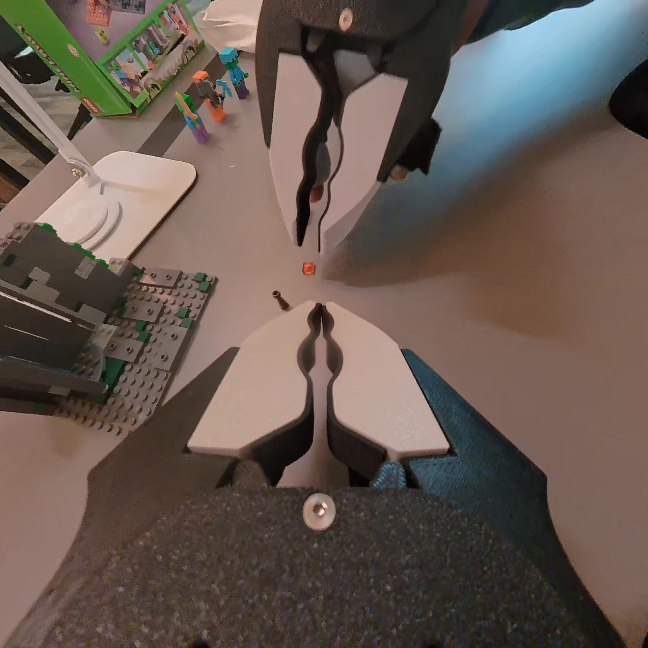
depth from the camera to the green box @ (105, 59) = 33 cm
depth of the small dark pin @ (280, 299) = 19 cm
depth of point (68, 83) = 36 cm
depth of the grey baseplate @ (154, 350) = 20 cm
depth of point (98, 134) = 38 cm
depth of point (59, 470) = 18 cm
